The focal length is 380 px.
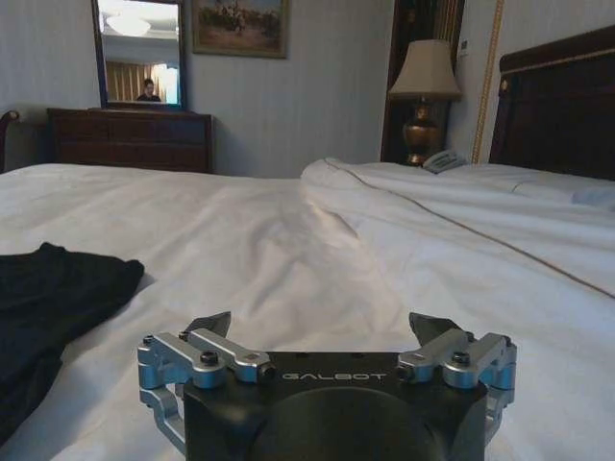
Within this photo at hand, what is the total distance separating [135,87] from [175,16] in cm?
65.3

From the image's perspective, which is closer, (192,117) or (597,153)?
(597,153)

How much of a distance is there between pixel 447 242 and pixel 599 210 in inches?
11.19

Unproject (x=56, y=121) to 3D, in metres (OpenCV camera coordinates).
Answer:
(-1.777, -0.811, 2.687)

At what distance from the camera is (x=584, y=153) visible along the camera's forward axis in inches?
53.98

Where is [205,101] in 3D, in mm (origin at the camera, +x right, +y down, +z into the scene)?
(-841, -1143, 3231)

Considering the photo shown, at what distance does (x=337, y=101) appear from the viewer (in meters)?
3.39

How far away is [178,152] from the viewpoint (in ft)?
9.39

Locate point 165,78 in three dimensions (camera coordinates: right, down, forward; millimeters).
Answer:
(-1140, -1297, 3114)

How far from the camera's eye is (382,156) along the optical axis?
11.474 feet

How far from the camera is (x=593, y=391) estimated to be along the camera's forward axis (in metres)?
0.24

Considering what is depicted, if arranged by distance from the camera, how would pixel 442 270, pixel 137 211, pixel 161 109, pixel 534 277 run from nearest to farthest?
pixel 534 277 → pixel 442 270 → pixel 137 211 → pixel 161 109

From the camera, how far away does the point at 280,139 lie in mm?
3410

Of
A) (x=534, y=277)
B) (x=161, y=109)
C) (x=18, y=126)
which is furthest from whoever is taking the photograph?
(x=161, y=109)

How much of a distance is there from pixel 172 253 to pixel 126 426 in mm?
350

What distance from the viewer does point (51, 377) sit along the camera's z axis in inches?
12.13

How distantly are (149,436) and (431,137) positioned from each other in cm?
230.5

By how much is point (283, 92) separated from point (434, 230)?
3058mm

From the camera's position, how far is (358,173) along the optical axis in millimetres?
998

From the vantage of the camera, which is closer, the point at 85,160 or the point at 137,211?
the point at 137,211

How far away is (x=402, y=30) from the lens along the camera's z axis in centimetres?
318.4

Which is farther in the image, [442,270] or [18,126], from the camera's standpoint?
[18,126]

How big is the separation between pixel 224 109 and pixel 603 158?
108.41 inches
